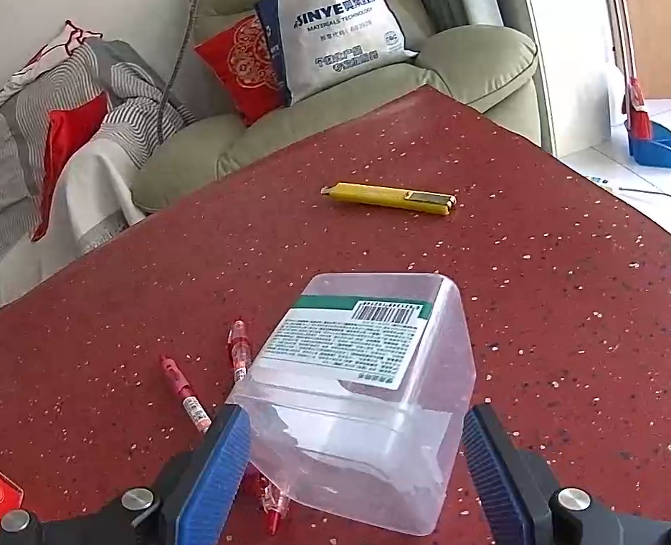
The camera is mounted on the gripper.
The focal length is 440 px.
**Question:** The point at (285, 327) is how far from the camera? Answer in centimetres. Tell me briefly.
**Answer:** Its depth is about 16.6 centimetres.

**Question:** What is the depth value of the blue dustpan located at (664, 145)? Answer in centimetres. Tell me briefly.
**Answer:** 104.3 centimetres or so.

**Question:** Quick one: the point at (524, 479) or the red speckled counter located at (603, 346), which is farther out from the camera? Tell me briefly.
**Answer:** The red speckled counter located at (603, 346) is further.

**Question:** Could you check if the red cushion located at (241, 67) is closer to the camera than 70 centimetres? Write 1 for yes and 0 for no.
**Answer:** 0

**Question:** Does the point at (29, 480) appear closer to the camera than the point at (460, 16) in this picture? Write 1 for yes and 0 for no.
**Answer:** 1

